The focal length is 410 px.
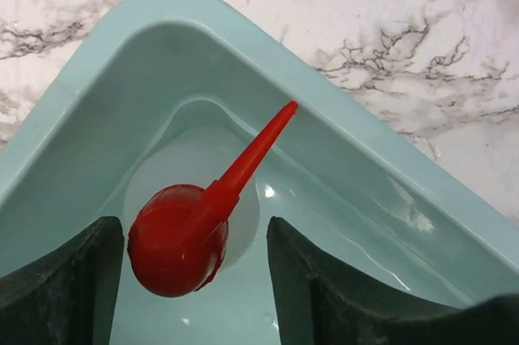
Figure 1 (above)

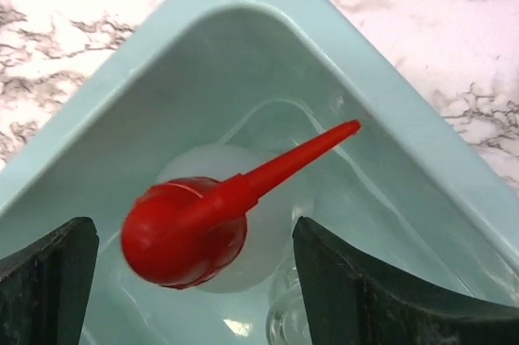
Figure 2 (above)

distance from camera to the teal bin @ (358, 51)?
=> about 0.102 metres
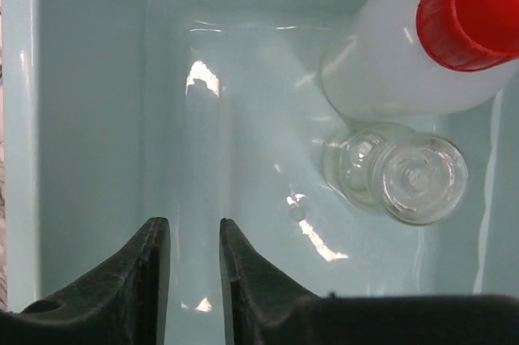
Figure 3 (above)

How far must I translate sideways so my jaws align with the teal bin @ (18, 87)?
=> left: 0.049 metres
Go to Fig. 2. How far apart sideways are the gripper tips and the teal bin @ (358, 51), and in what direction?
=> right: 0.043 metres
